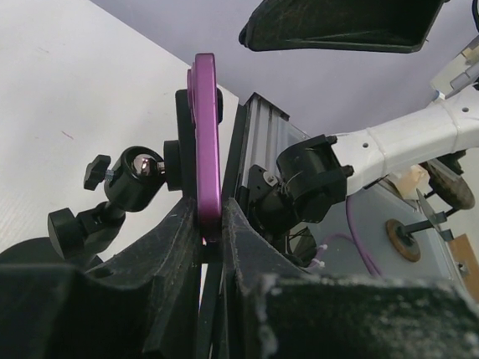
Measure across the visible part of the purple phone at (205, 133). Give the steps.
True size: about 6.7 cm
Edge pixels: (199, 53), (213, 241)
Size in pixels = sqrt((213 - 199)^2 + (241 - 53)^2) = 189 px
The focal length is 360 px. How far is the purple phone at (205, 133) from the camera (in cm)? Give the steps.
Distance from the camera = focal length * true size / size in pixels = 360 * 6.7 / 189 = 12.8 cm
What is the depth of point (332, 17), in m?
0.15
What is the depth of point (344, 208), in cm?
69.0
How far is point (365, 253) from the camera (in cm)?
62.4
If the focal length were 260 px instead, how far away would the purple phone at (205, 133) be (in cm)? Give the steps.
Distance from the camera = focal length * true size / size in pixels = 260 * 6.7 / 189 = 9.2 cm
